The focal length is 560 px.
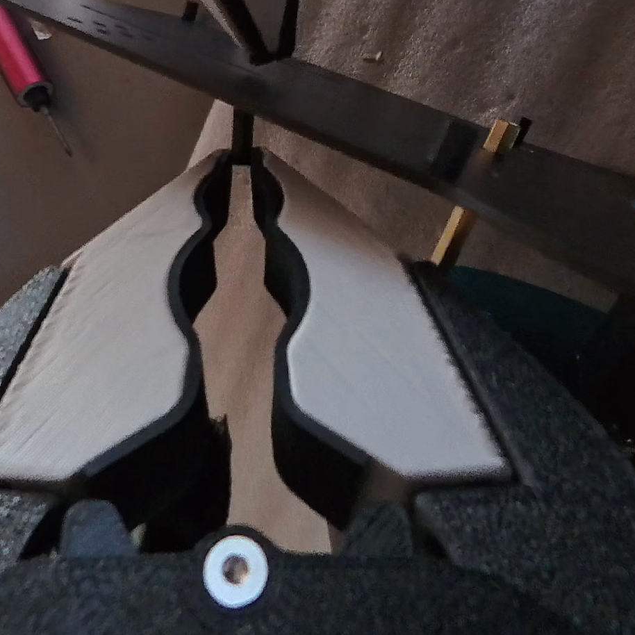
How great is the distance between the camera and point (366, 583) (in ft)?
0.188

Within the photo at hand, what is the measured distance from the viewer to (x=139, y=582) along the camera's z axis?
0.055 meters

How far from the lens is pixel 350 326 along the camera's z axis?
8.6 cm

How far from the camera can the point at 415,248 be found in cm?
22.2

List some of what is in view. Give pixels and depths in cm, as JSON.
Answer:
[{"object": "red screwdriver", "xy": [1, 28], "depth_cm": 23.7}]

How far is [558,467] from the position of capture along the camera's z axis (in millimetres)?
73

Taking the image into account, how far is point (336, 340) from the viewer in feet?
0.275

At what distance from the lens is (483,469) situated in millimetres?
72

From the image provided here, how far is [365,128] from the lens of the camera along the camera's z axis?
108 millimetres
